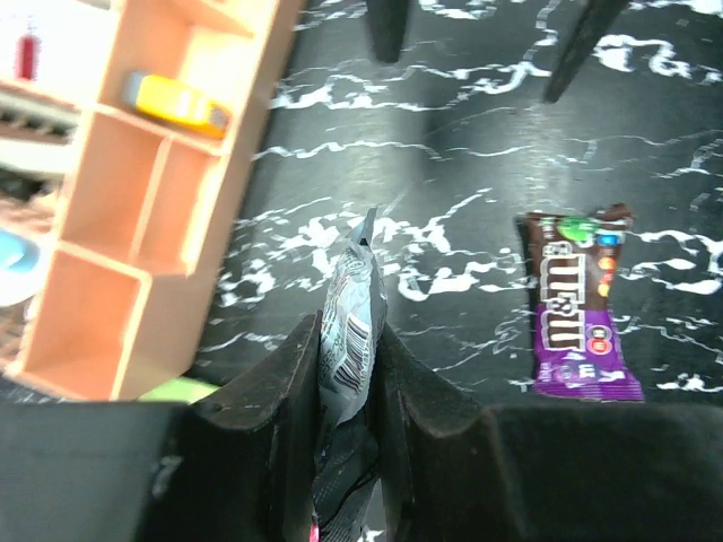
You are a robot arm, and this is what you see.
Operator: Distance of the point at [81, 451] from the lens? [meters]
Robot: about 0.032 meters
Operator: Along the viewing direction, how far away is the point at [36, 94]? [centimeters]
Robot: about 29.1 centimeters
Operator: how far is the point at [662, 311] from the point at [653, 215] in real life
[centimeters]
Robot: about 6.3 centimeters
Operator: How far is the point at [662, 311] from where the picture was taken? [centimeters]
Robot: about 28.7 centimeters
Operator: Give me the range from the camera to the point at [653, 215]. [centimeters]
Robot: about 28.5 centimeters
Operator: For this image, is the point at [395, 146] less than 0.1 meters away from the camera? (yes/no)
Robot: no
